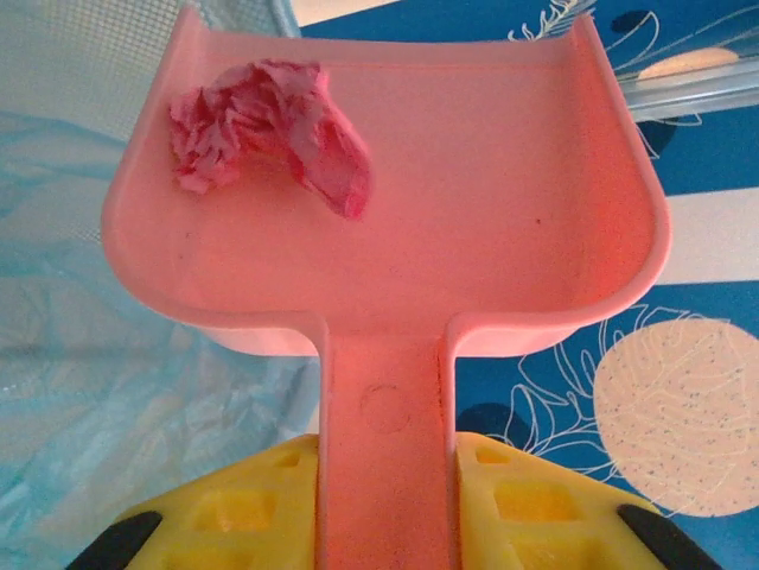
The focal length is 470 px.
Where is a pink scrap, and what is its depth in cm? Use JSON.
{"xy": [273, 107], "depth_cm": 14.6}
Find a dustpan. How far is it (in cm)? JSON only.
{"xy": [512, 228], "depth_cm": 14.2}
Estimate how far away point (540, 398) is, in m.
0.629
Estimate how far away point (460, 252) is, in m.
0.139
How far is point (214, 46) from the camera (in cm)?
16.3
